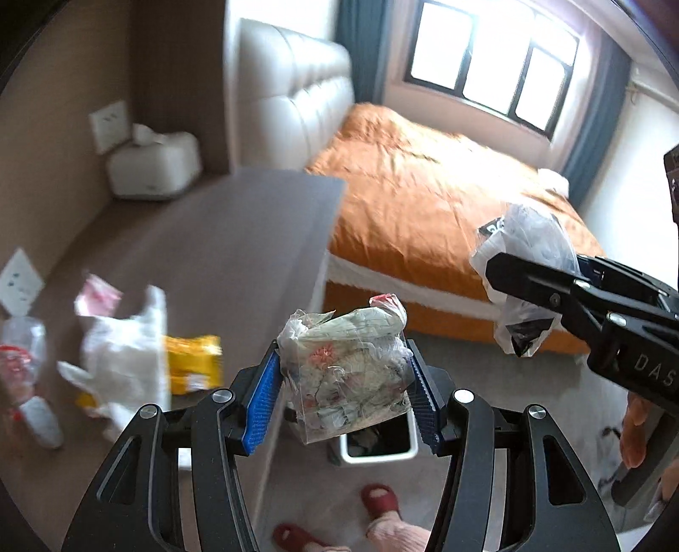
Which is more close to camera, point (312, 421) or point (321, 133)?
point (312, 421)
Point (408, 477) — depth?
roughly 752 mm
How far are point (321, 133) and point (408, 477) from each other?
roughly 1396 mm
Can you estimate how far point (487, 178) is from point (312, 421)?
roughly 1613 mm
